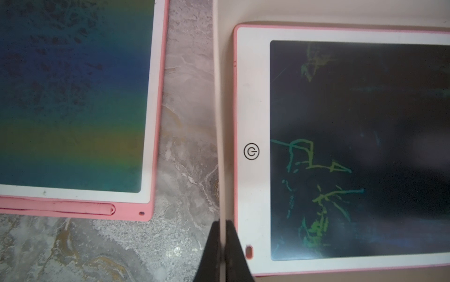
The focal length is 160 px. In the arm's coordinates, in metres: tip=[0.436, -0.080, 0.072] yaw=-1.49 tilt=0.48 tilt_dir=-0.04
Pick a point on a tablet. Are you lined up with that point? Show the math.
Tablet: pixel (343, 96)
Spot straight below the gripper: (219, 195)
Gap right in the picture ≈ 0.101 m
Gap up in the picture ≈ 0.082 m
Picture right, in the arm's axes = (cos(yaw), sin(yaw)) = (cos(-1.49), sin(-1.49)) = (0.081, -0.997)
Picture up, in the arm's axes = (-sin(yaw), cos(yaw)) = (0.997, 0.081)
Move = gap right × picture right + gap up × picture up = 0.101 × (0.081, -0.997) + 0.082 × (0.997, 0.081) = (0.090, -0.094) m
Goal = tip + move = (0.436, -0.080) + (0.090, -0.094) = (0.526, -0.174) m
Distance to move = √(0.090² + (-0.094)²) = 0.130 m
Lined up (within 0.02 m)? 0.130 ≥ 0.02, so no
